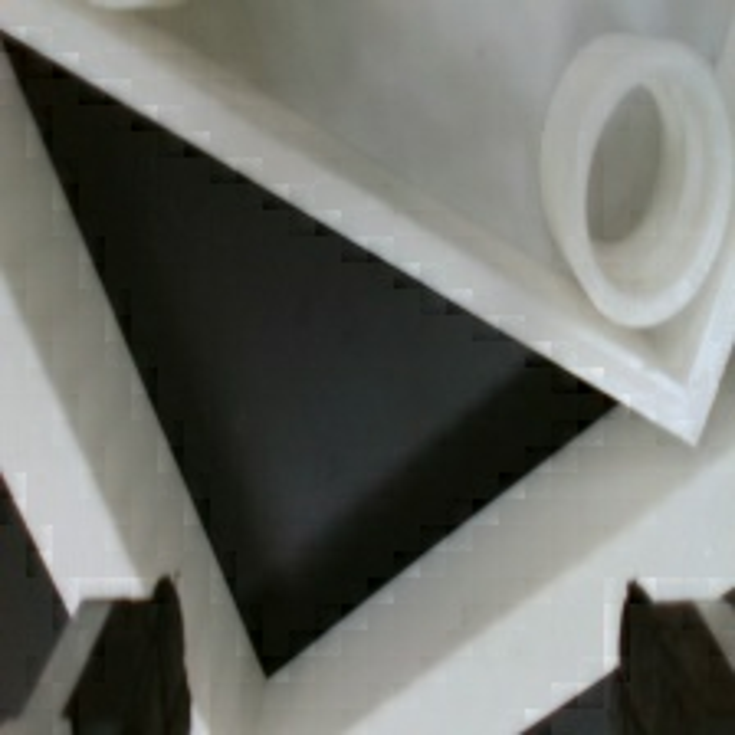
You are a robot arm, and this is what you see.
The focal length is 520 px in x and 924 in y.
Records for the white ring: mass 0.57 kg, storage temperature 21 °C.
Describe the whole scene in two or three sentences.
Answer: A white, raised-edge tray-like piece holding a round ring overlaps a white-walled box with a dark interior. The box's visible interior forms a dark triangle. Two dark gripper fingers show at the bottom left and bottom right.
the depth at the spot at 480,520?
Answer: 150 mm
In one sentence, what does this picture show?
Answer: It is a close view from a gripper of a white-walled container with a dark interior, partly covered by a white tray-like piece with a ring on it.
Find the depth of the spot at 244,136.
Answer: 111 mm
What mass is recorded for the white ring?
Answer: The recorded mass of the white ring is 0.57 kg.
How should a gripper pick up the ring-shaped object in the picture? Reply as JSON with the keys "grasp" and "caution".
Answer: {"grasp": "pinch the wall of the ring with one finger inside the opening and one outside", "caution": "avoid bumping the raised edges of the tray close beside it"}
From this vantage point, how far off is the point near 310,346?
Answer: 147 mm
